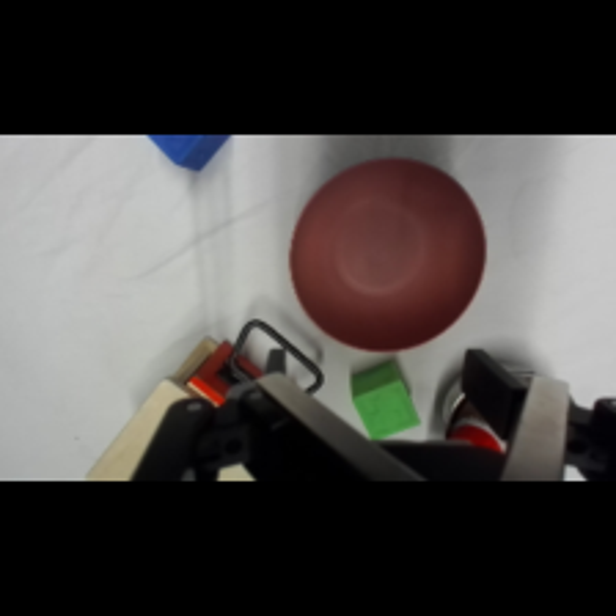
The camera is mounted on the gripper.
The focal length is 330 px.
### Less than 16 cm between the lens and the spot at (x=317, y=284)?
no

### Quick one: depth of the spot at (x=496, y=356) in cm?
38.1 cm

### Say whether the spot at (x=188, y=160) sits closer to the lens than the spot at (x=328, y=369) does.
yes

### Find the distance between the spot at (x=254, y=191) and the camera. Report lengths in cm.
35.2 cm

### How far away from the viewer does the spot at (x=419, y=240) sit in cm?
34.8 cm

### Give me the range from the camera to the spot at (x=136, y=364). Report lengths in cm.
41.7 cm

### how far is the spot at (x=188, y=160) from the spot at (x=328, y=369) in real life
Report lengths in cm.
26.7 cm

